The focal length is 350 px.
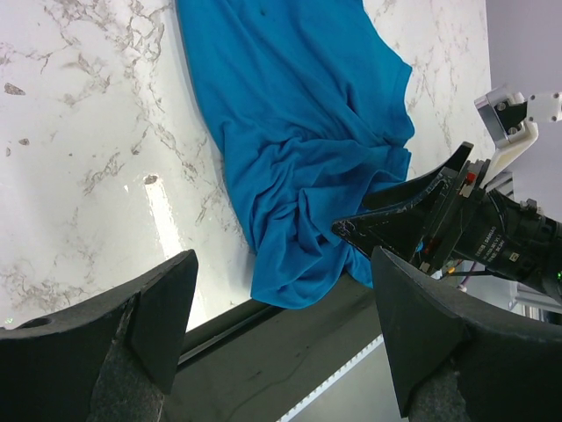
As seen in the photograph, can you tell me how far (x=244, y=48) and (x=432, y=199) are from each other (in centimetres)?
21.6

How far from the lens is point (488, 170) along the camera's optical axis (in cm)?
26.2

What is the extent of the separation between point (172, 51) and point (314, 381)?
380mm

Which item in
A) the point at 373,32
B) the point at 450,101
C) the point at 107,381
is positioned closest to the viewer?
the point at 107,381

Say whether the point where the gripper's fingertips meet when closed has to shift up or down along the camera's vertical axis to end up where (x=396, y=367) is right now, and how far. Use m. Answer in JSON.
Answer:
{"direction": "down", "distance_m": 0.034}

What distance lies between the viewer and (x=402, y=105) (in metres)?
0.471

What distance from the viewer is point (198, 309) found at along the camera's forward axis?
0.315 metres

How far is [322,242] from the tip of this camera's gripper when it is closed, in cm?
22.0

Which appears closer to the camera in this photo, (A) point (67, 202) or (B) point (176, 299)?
(B) point (176, 299)

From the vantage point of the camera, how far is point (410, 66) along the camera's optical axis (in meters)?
0.486

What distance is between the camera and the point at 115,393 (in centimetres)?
7.8

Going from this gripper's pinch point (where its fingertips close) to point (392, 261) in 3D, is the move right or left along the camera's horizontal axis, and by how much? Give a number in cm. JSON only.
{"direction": "right", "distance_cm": 4.0}

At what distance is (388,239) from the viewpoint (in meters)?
0.297

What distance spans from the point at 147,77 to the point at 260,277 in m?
0.195

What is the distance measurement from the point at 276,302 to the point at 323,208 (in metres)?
0.110

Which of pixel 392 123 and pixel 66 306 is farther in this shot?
pixel 392 123

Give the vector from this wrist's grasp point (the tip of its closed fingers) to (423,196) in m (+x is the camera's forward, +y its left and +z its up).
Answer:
(0.114, -0.107, 0.031)

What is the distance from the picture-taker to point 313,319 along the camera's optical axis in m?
0.402

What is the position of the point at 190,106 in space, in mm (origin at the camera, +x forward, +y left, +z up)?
(299, 83, 92)

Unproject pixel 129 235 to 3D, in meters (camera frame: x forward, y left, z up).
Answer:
(0.275, 0.125, -0.018)

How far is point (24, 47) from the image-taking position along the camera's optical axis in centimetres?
22.7

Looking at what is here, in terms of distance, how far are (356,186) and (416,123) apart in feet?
0.636

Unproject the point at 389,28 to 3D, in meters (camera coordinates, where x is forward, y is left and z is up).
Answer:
(0.464, -0.141, 0.250)

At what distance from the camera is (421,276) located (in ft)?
0.354

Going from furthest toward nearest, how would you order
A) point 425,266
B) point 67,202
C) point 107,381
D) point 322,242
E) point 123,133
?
1. point 322,242
2. point 425,266
3. point 123,133
4. point 67,202
5. point 107,381

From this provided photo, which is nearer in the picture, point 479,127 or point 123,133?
point 123,133

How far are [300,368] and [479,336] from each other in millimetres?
362
